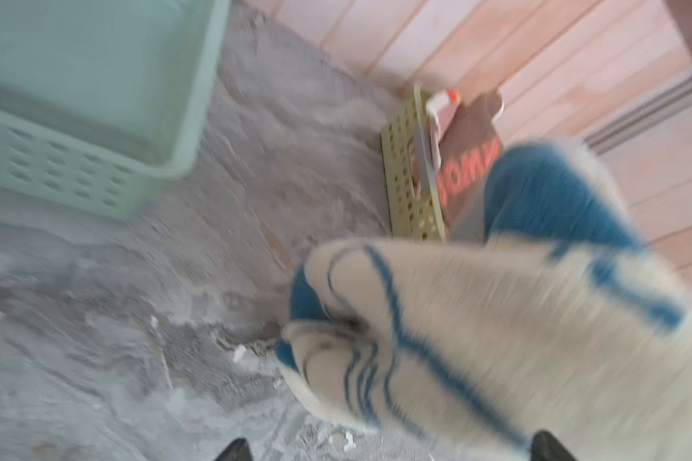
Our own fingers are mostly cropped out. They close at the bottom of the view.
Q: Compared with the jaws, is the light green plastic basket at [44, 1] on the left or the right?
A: left
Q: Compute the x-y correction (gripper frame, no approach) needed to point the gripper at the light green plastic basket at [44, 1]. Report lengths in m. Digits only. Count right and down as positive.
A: (-0.255, -0.107)
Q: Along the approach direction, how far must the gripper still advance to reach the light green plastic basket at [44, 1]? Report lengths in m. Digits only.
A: 0.270
